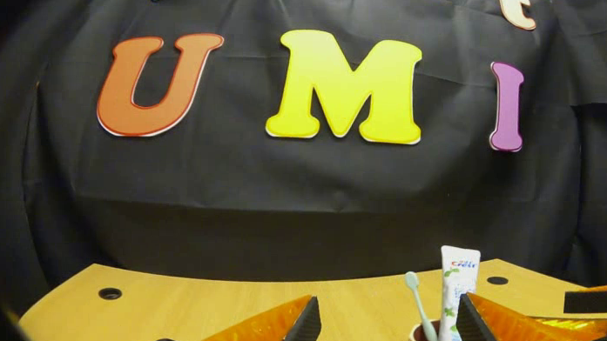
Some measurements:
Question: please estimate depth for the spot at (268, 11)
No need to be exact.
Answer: Looking through the camera, the spot at (268, 11) is about 58cm away.

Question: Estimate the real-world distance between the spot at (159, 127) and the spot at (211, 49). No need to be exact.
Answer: The segment joining the spot at (159, 127) and the spot at (211, 49) has a length of 22cm.

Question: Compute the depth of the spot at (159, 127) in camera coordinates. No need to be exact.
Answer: The camera is separated from the spot at (159, 127) by 52cm.

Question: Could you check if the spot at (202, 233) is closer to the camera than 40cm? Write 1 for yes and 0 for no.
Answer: 0

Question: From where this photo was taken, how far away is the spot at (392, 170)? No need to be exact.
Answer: The camera sees the spot at (392, 170) at a depth of 58cm.

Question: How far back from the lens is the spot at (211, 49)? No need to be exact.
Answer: The spot at (211, 49) lies at roughly 55cm from the camera.

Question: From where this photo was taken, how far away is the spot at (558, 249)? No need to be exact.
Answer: Measured from the camera, the spot at (558, 249) is 59cm away.

